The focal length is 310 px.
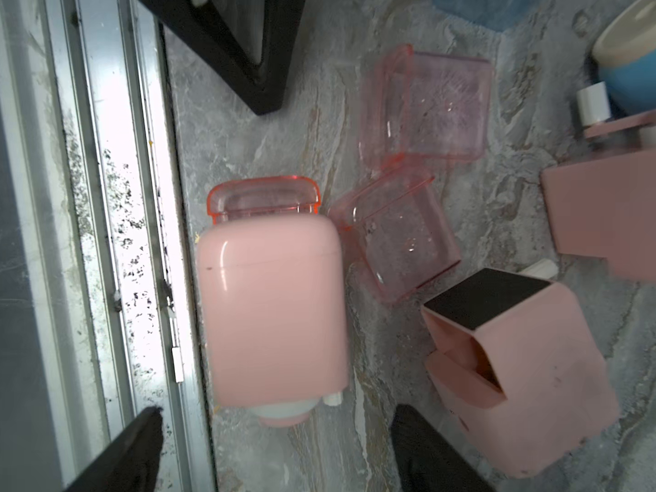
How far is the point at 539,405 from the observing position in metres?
0.16

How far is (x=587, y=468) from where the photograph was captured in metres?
0.25

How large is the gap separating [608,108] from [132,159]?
0.895ft

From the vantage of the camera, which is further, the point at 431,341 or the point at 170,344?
the point at 431,341

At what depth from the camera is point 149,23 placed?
157 millimetres

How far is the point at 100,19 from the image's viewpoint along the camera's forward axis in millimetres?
151

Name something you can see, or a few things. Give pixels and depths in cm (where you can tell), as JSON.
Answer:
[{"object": "pink pencil sharpener", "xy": [272, 314], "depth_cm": 11.6}, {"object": "clear pink tray", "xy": [263, 196]}]

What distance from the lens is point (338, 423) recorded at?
0.20m

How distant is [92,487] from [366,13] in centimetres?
22.7

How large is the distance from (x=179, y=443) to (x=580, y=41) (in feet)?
1.12

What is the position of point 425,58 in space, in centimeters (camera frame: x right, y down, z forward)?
(5.5, -10.3, 19.3)

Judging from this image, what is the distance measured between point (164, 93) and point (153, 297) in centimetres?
11.0

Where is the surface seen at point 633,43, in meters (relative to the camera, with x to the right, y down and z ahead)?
(0.153, -0.096, 0.186)

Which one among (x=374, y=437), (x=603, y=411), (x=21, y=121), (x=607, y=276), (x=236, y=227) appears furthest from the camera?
(x=607, y=276)

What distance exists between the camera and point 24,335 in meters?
0.15

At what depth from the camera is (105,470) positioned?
0.06 meters

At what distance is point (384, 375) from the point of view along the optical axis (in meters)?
0.21

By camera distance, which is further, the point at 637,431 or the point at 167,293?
the point at 637,431
